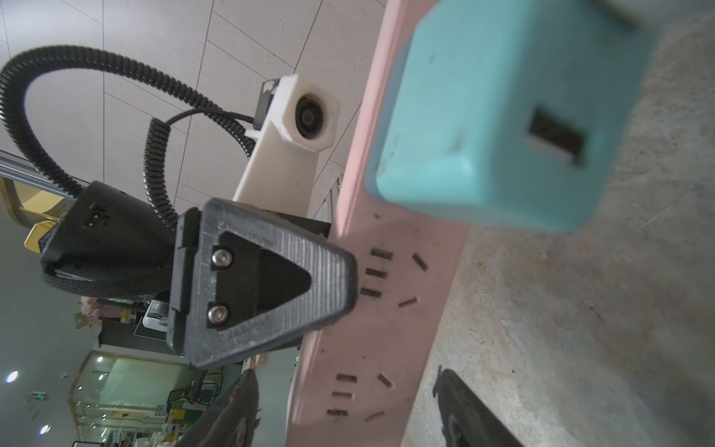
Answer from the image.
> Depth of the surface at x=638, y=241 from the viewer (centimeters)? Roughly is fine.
12
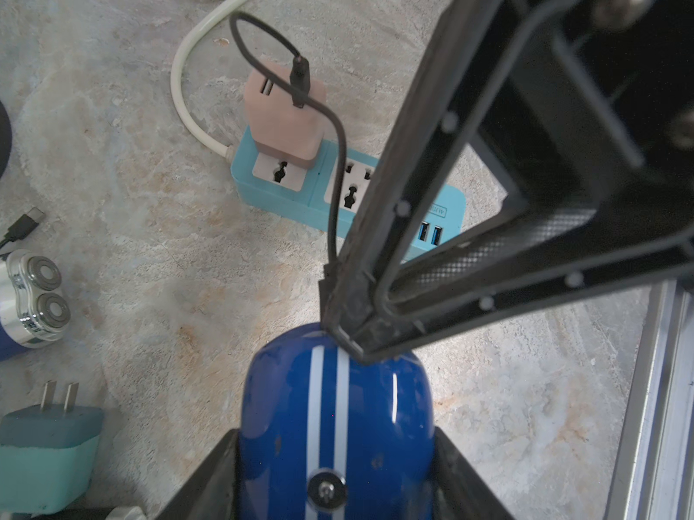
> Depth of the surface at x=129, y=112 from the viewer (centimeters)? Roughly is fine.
21
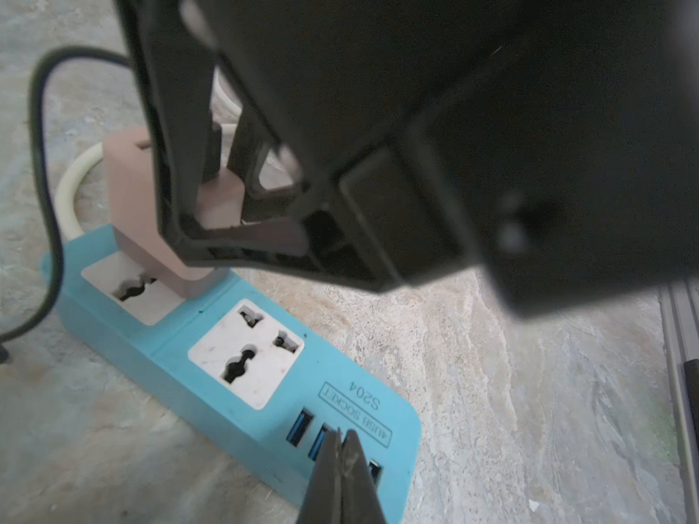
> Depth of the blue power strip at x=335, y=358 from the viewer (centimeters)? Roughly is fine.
13
